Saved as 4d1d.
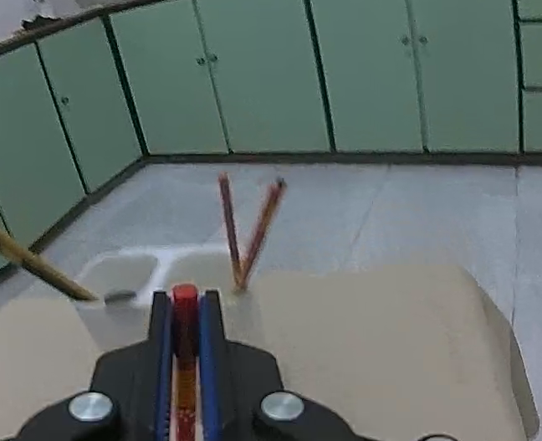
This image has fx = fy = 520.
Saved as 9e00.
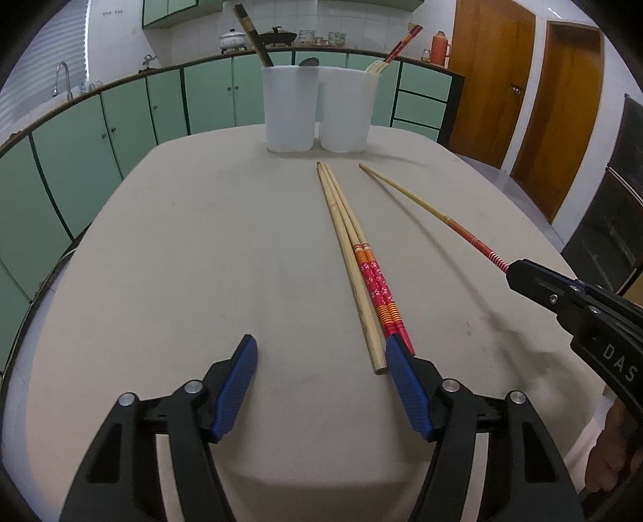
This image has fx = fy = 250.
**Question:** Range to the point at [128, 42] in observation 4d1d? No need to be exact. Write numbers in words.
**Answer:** Seven feet.

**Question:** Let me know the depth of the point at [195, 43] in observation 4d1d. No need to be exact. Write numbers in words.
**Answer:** Seven feet.

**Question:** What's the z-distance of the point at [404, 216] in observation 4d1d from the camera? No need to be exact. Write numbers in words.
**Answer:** Five feet.

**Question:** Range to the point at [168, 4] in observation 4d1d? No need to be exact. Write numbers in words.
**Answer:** Six feet.

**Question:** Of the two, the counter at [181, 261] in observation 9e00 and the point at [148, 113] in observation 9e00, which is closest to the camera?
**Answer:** The counter at [181, 261] in observation 9e00.

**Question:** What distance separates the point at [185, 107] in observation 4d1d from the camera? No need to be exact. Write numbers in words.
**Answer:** Seven feet.

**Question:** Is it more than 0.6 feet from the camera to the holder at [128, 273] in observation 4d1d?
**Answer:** Yes.

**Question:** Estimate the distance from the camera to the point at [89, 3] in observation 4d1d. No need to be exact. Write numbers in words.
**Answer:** Nine feet.

